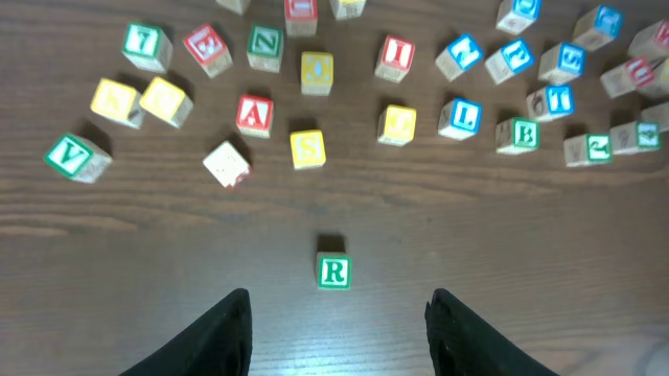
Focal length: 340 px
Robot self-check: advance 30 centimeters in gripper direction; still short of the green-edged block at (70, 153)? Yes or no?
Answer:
No.
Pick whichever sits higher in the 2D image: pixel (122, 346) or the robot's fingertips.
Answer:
The robot's fingertips.
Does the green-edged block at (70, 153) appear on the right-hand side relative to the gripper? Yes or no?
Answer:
No.
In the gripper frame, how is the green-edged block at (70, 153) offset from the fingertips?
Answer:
Left: 22.7 centimeters; down: 2.7 centimeters; forward: 20.0 centimeters.
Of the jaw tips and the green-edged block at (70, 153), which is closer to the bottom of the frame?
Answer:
The jaw tips.
